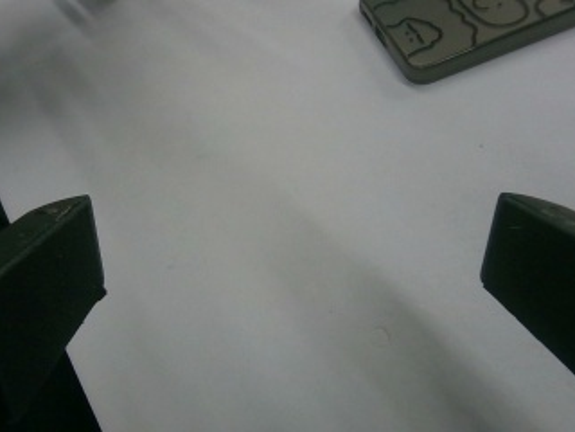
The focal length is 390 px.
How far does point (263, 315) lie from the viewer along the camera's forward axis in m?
0.155

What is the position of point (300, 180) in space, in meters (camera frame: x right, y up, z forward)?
(0.006, 0.016, 0.183)

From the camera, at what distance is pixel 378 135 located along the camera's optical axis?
0.185 m

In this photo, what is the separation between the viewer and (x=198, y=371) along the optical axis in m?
0.149

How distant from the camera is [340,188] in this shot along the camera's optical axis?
6.91 inches

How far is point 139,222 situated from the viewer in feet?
0.638

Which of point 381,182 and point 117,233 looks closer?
point 381,182

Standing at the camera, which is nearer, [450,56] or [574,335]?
[574,335]

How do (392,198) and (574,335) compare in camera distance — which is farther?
(392,198)

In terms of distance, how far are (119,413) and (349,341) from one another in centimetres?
9.4

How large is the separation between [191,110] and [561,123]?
180mm

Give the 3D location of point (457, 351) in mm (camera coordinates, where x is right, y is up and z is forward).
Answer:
(56, -45, 132)

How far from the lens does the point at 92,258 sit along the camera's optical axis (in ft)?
0.253

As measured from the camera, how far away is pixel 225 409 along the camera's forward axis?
14.0cm

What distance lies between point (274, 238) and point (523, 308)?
0.345 feet

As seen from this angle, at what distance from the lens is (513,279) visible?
0.268ft

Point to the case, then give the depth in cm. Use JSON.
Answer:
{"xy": [477, 35], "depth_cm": 18.4}

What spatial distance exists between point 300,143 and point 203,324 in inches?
3.81
